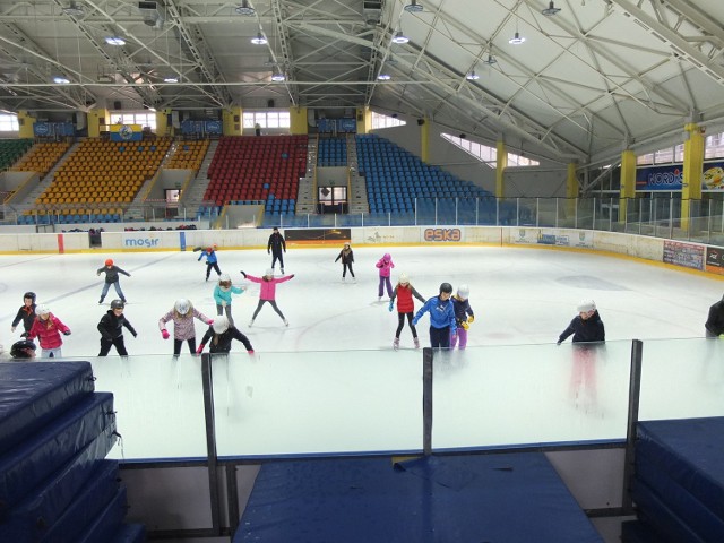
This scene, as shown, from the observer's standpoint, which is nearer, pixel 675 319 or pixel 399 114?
pixel 675 319

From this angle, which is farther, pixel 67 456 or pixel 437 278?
pixel 437 278

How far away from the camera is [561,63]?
2088 cm

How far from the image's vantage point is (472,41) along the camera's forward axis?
22094mm

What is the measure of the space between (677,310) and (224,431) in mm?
11385

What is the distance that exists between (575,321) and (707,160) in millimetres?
18964

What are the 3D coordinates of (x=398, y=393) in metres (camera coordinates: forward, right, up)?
(4.07, 0.26, -0.85)

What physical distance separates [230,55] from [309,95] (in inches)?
296

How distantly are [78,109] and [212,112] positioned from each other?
8533 millimetres

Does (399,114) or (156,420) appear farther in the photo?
(399,114)

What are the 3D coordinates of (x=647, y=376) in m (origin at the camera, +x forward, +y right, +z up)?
(4.03, 1.97, -0.72)

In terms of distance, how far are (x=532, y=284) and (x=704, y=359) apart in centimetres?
1201

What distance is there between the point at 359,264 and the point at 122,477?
55.5ft

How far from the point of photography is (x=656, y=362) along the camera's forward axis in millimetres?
4066

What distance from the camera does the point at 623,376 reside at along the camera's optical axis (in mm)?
4051

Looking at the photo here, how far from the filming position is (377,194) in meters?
34.4

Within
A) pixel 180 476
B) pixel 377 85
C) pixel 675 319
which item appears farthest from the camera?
pixel 377 85

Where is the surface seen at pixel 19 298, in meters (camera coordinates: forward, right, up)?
(14.88, -8.74, -0.68)

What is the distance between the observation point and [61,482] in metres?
2.86

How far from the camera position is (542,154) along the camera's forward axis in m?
33.5

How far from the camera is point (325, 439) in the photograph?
403 centimetres

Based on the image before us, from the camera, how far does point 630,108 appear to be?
22578 millimetres

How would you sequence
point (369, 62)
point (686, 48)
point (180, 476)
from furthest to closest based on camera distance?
point (369, 62)
point (686, 48)
point (180, 476)
